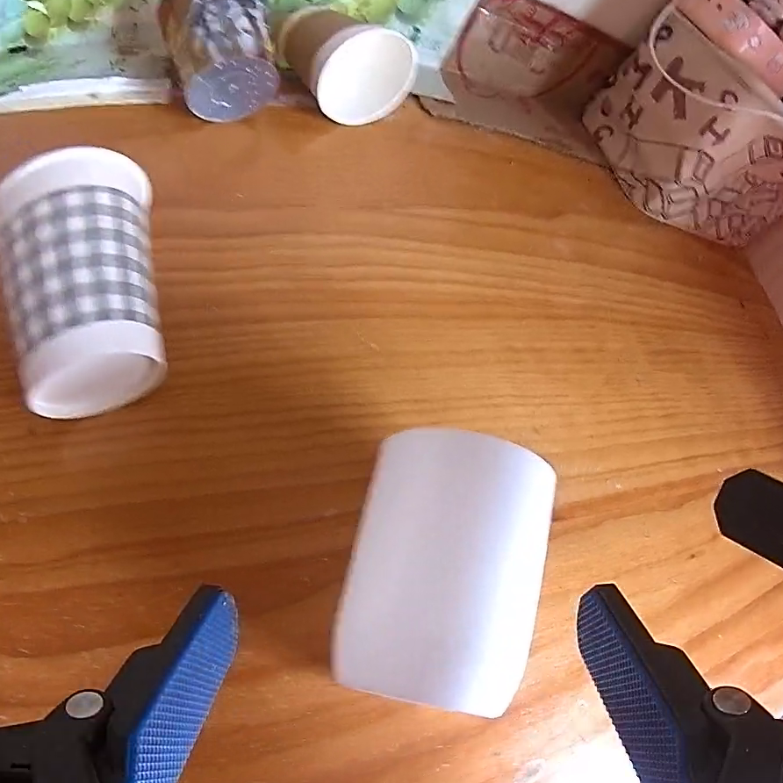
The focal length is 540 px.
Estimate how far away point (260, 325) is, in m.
0.24
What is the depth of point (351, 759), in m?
0.18
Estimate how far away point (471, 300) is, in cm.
28.9
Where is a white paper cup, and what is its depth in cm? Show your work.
Position in the image: (436, 614)
Edge pixels: (418, 702), (475, 432)
Apparent span = √((475 - 418)² + (702 - 432)²) = 276 px
Actual span ≈ 8.9 cm
Distance from the camera = focal length × actual span / apparent span = 540 × 8.9 / 276 = 17.4 cm
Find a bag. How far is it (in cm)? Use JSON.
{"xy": [695, 139], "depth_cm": 33.7}
